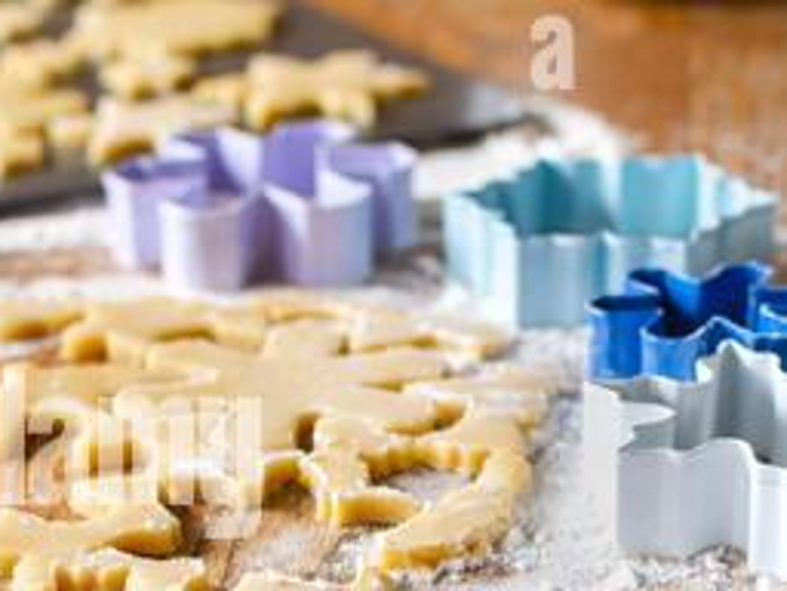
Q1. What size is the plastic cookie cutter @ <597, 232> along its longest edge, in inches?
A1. 3.2 in

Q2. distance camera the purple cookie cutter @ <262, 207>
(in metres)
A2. 0.850 m

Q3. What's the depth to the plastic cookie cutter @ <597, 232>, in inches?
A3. 33.0 in

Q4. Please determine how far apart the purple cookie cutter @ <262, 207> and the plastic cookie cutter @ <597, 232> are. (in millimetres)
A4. 83 mm

